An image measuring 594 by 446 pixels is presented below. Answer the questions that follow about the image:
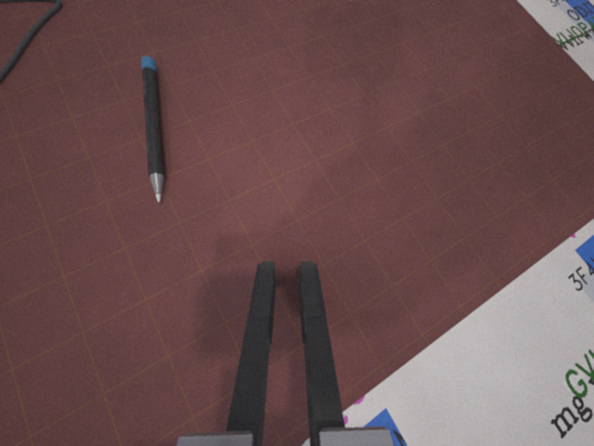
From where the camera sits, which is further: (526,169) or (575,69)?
(575,69)

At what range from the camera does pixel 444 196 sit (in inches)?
6.28

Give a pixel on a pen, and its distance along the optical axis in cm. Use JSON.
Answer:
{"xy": [153, 124], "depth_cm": 14.0}

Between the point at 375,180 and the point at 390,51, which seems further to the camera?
the point at 390,51

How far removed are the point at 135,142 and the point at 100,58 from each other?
0.079 meters

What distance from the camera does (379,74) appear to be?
18.2cm

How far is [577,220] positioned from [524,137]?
77 millimetres

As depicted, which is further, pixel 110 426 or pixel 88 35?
pixel 88 35

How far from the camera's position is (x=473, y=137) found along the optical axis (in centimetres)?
17.6

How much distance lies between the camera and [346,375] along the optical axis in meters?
0.124

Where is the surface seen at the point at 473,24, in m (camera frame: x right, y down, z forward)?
(0.177, -0.198, 0.210)

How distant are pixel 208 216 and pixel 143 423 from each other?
0.114 metres

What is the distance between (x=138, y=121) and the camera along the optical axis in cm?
14.9

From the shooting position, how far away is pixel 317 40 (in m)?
0.184

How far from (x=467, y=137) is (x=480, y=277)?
11.3cm

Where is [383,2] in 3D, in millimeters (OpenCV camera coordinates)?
(85, -215, 205)

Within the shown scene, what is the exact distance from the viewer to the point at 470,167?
16.8 cm

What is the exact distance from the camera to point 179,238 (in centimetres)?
13.3
